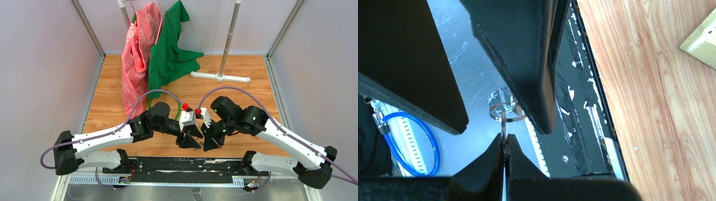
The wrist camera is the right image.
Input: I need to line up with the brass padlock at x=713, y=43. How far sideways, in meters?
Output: right 0.206 meters
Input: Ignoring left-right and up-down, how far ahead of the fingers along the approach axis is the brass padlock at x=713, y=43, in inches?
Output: 4.7 inches
